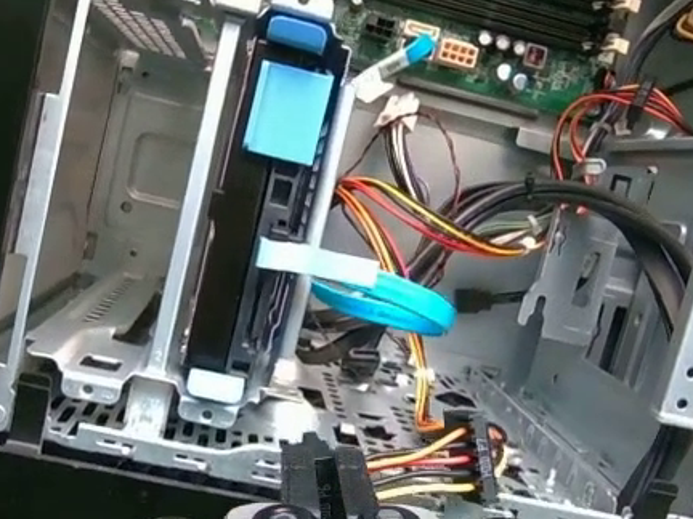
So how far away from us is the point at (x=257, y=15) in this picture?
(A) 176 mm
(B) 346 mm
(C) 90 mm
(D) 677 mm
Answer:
A
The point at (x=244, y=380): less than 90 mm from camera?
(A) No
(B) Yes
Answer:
A
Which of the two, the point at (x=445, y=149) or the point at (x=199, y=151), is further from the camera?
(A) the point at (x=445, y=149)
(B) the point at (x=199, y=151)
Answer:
A
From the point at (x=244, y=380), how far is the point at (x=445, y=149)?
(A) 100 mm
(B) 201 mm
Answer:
B
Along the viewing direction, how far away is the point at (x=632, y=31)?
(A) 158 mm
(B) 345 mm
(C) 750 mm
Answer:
B
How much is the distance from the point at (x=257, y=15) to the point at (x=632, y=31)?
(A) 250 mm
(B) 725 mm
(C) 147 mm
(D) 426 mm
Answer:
A
